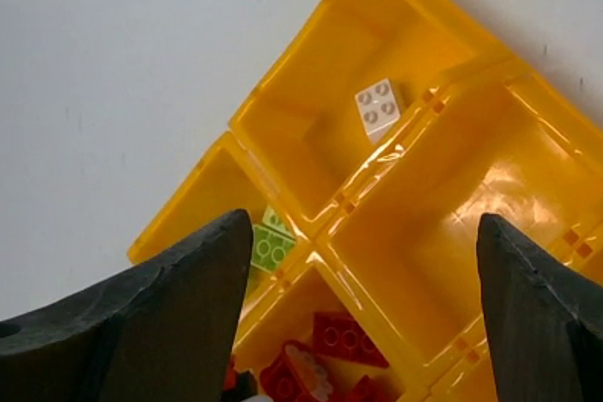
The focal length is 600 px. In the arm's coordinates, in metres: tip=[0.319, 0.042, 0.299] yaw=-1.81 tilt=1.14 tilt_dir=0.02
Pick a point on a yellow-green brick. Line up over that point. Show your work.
Yellow-green brick: at (272, 242)
Spot straight below the gripper: (588, 254)
Offset right in the picture ≈ -0.241 m
Offset up in the picture ≈ 0.012 m
Picture right, in the arm's axes = (cos(yaw), sin(yaw)) = (cos(-1.81), sin(-1.81)) = (-0.237, -0.972)
Picture up, in the arm's axes = (-sin(yaw), cos(yaw)) = (0.972, -0.237)
Move = offset right × picture right + offset up × picture up = -0.241 × (-0.237, -0.972) + 0.012 × (0.972, -0.237) = (0.069, 0.231) m
Goal = tip + move = (0.319, 0.042) + (0.069, 0.231) = (0.388, 0.273) m
Distance to move = √(0.069² + 0.231²) = 0.241 m
Lined up to begin with (within 0.02 m)? 0.241 ≥ 0.02, so no
